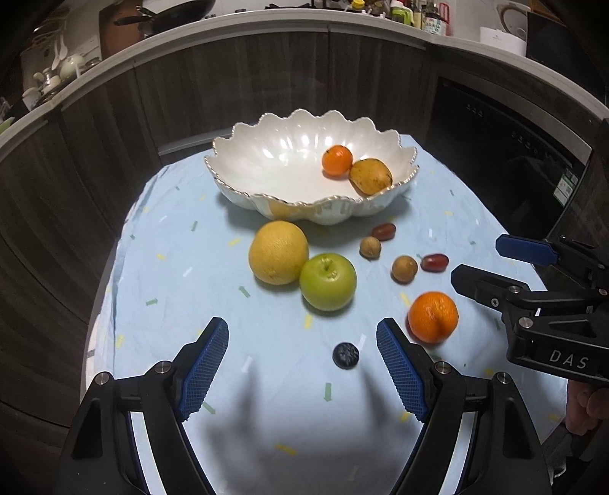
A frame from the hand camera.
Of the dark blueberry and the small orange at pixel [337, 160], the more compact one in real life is the dark blueberry.
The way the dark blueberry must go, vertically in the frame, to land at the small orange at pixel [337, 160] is up.
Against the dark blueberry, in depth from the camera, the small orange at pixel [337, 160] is farther.
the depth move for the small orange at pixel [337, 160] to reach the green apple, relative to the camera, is closer
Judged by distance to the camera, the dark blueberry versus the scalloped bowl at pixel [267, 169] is closer.
